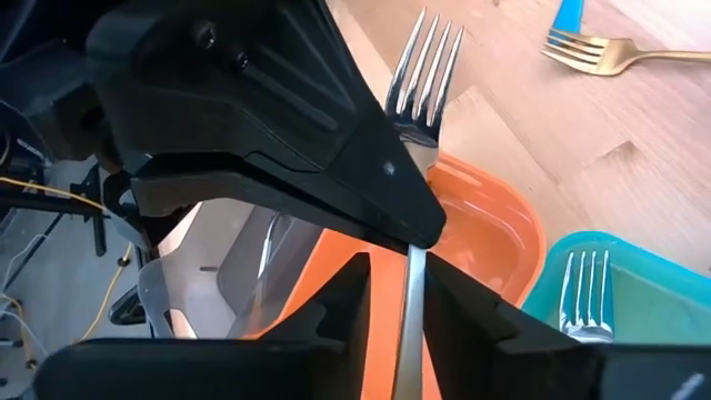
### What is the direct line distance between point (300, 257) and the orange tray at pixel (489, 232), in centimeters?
about 16.3 cm

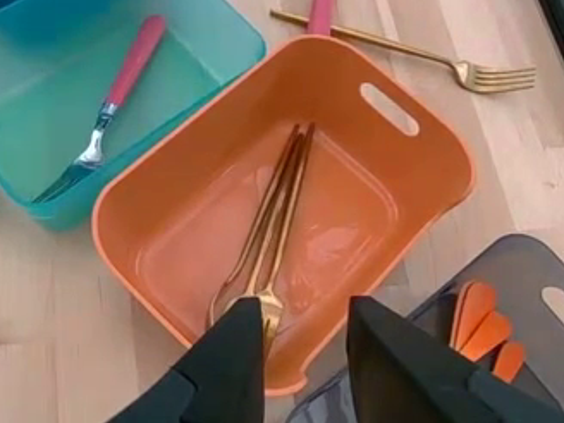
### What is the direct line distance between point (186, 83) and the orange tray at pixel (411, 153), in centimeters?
about 17.2 cm

